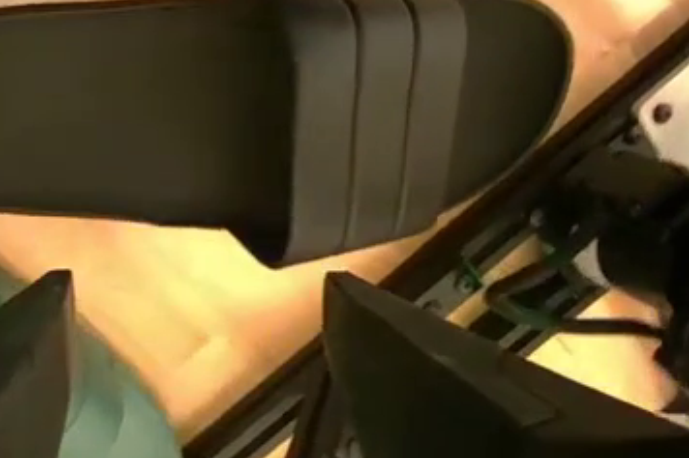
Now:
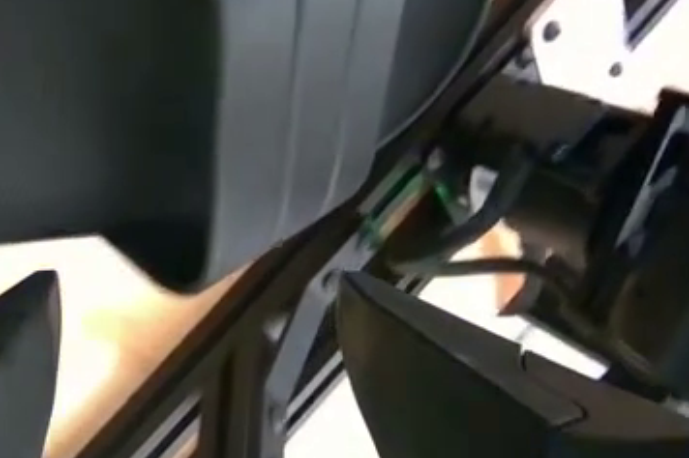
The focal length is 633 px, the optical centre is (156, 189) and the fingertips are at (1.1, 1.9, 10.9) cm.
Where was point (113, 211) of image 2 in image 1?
[228, 212]
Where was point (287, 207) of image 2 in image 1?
[360, 214]
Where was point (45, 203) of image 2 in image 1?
[183, 202]
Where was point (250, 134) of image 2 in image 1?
[323, 156]
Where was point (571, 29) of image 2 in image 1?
[685, 113]
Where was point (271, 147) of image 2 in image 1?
[343, 167]
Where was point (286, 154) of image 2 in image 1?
[356, 173]
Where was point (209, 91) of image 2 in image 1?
[289, 129]
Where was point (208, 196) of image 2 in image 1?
[289, 202]
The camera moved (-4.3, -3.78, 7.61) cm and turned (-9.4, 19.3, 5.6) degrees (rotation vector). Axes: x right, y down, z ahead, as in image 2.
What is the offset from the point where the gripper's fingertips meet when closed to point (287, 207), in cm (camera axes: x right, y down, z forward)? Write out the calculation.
Match in image 1: (360, 214)
Lens distortion: small
With the camera's turn undone = (360, 214) rotated by (9.4, -19.3, -5.6) degrees = (137, 101)
Shift in x = 137 − 287 = -150 px
Pixels from centre = 137 − 156 = -19 px
Depth = (focal length × move right − pixels from centre × move ahead) ÷ shift = (633 × (-4.3) − (-19) × 7.61) ÷ (-150) = (-2721.9 − (-144.59)) ÷ (-150) = -2577.31 ÷ (-150) = 17.2 cm
Right of the camera = (x − centre x) × depth ÷ focal length = (287 − 156) × 17.2 ÷ 633 = 3.6 cm
Down from the camera = (y − centre y) × depth ÷ focal length = (207 − 189) × 17.2 ÷ 633 = 0.5 cm
Offset = (right, down, depth) − fingertips = (3.6, 0.5, 17.2) − (1.1, 1.9, 10.9) = (2.5, -1.4, 6.3) cm
Between the fingers? no
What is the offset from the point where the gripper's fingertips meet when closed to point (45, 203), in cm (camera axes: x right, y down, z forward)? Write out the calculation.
Match in image 1: (183, 202)
Lens distortion: small
With the camera's turn undone = (183, 202) rotated by (9.4, -19.3, -5.6) degrees = (-41, 103)
Shift in y = 103 − 203 = -100 px
Pixels from centre = 103 − 189 = -86 px
Depth = (focal length × move down − pixels from centre × move ahead) ÷ shift = (633 × (-3.78) − (-86) × 7.61) ÷ (-100) = (-2392.74 − (-654.46)) ÷ (-100) = -1738.28 ÷ (-100) = 17.4 cm
Right of the camera = (x − centre x) × depth ÷ focal length = (45 − 156) × 17.4 ÷ 633 = -3.1 cm
Down from the camera = (y − centre y) × depth ÷ focal length = (203 − 189) × 17.4 ÷ 633 = 0.4 cm
Offset = (right, down, depth) − fingertips = (-3.1, 0.4, 17.4) − (1.1, 1.9, 10.9) = (-4.2, -1.5, 6.5) cm
Between the fingers? no
